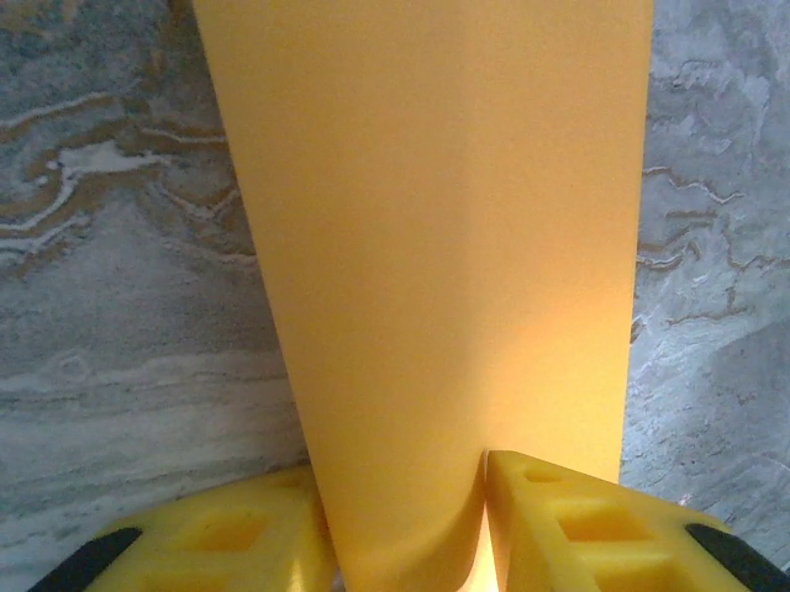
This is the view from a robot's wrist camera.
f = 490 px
hand lateral shift for the paper at [432, 247]: Right 3 millimeters
the paper at [432, 247] distance from viewpoint: 74 millimeters
gripper line to the paper at [432, 247], vertical (wrist cam): Up 47 millimeters
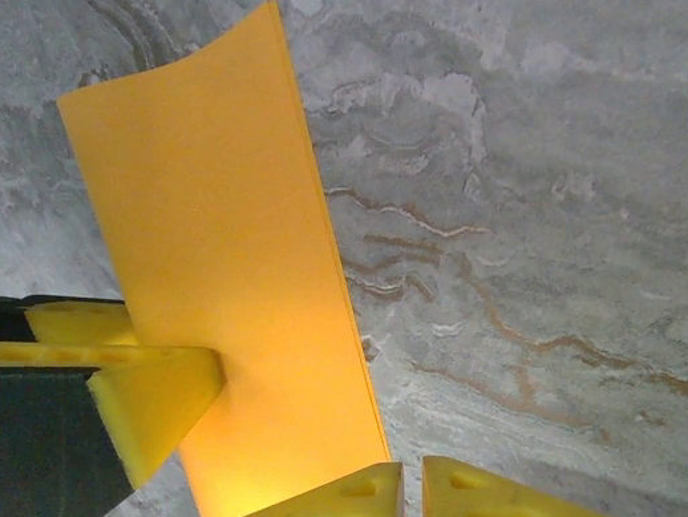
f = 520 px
hand lateral shift for the paper at [221, 234]: Left 56 millimeters
the paper at [221, 234] distance from viewpoint: 153 millimeters
gripper line to the paper at [221, 234], vertical (wrist cam): Up 21 millimeters
